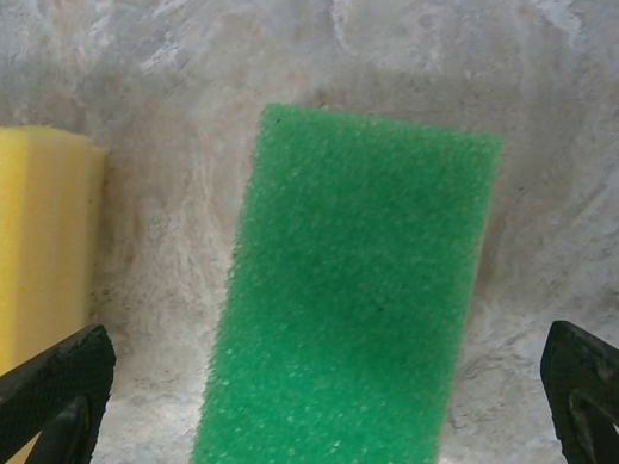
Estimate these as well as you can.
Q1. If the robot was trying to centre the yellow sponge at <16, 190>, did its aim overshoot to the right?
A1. yes

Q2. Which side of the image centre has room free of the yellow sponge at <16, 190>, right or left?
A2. right

